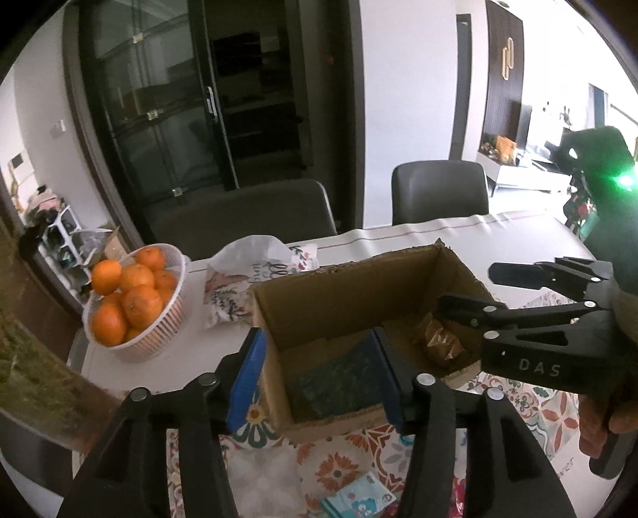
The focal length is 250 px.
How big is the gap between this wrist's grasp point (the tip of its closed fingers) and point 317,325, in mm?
191

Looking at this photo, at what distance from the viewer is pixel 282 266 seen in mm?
389

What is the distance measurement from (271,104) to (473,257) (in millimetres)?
1312

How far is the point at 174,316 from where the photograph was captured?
14.11 inches

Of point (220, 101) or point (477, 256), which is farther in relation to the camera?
point (220, 101)

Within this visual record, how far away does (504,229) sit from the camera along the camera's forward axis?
1.719 feet

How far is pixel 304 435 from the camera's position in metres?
0.180

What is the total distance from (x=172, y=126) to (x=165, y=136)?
7.5 cm

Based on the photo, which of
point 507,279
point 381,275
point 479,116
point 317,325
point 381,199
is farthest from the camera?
point 479,116

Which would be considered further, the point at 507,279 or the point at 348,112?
the point at 348,112

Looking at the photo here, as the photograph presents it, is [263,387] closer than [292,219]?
Yes

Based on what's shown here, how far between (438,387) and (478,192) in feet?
2.482

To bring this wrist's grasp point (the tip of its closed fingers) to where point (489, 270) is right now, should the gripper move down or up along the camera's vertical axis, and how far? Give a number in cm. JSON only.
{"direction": "up", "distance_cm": 3.5}

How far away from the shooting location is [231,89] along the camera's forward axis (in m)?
1.038

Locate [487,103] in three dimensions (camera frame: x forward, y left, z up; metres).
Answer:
(1.640, -1.802, 1.761)

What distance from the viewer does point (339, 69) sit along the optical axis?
3.326 feet

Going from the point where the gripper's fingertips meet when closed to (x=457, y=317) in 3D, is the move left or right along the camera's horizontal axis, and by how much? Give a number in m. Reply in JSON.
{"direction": "right", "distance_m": 0.089}

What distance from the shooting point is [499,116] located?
5.666ft

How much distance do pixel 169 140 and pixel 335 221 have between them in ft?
4.161

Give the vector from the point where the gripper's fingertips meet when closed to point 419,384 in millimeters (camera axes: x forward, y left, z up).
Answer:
(-54, -38, -6)

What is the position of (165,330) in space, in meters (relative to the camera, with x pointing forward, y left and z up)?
(0.343, 0.249, -0.098)

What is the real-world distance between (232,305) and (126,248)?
4.858 feet

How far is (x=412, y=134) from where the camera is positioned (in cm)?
117.8

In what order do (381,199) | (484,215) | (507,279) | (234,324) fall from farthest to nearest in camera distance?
(381,199) → (484,215) → (234,324) → (507,279)

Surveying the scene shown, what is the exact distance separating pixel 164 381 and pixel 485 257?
0.682 m

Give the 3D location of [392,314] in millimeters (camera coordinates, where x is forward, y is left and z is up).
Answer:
(346, -112, -64)

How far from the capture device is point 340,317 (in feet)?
1.038
